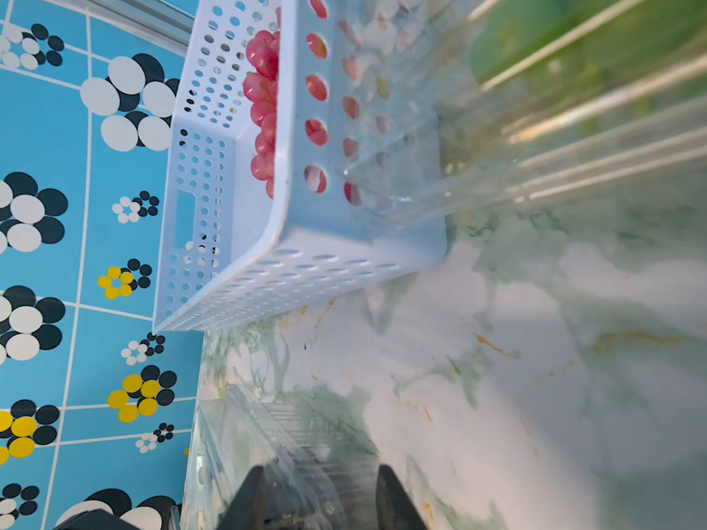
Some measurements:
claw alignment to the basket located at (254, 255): 2.0 cm left, then 4.9 cm up
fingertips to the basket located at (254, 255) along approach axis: 4.2 cm
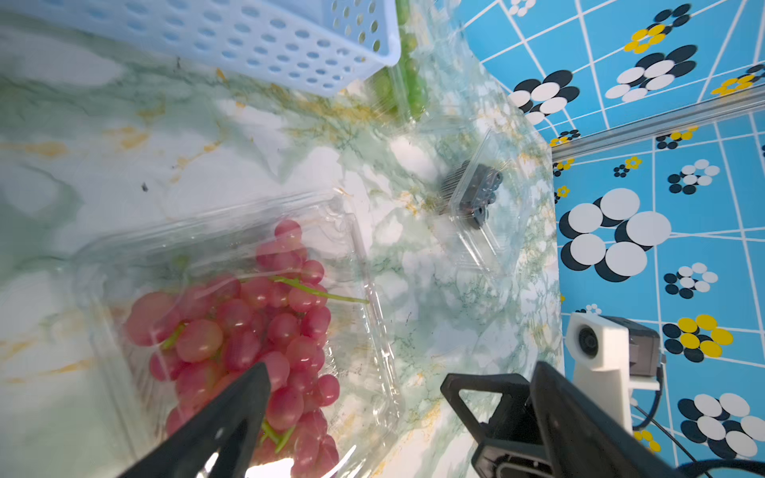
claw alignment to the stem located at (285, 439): 5.8 cm left, then 7.0 cm down
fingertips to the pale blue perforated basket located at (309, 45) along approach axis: 14.7 cm
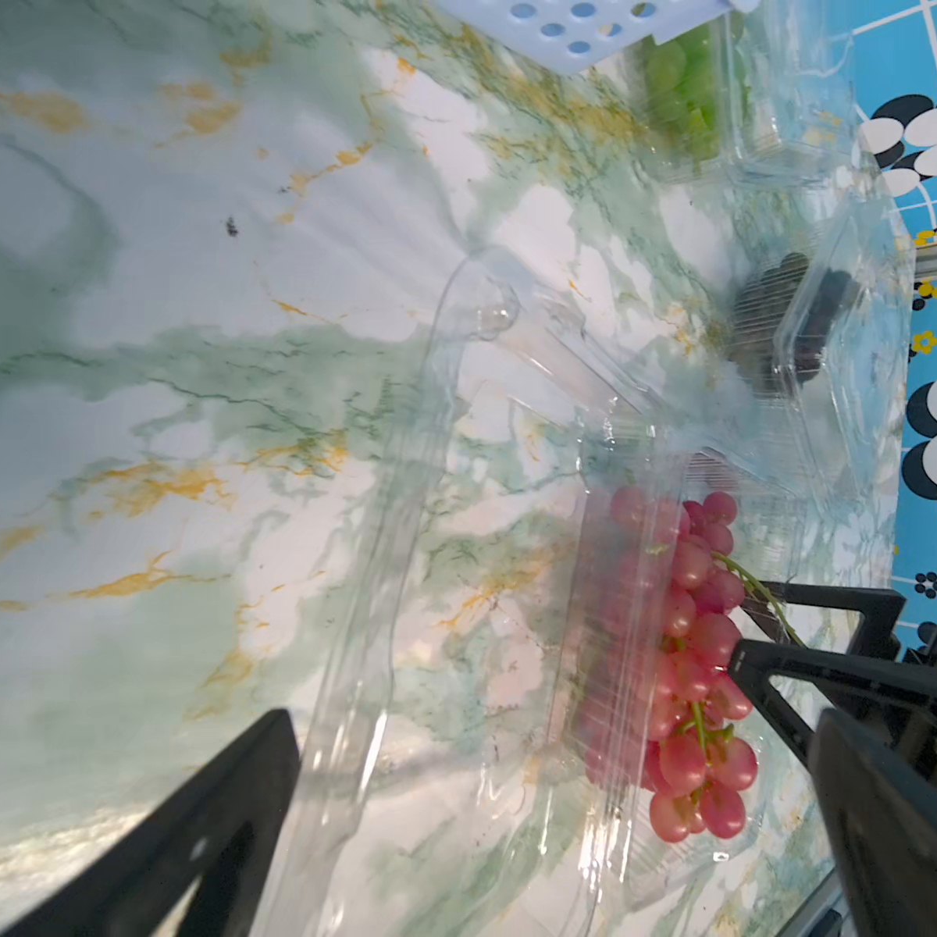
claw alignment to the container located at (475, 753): 2.8 cm left, then 11.1 cm down
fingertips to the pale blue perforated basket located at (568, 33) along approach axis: 17.8 cm
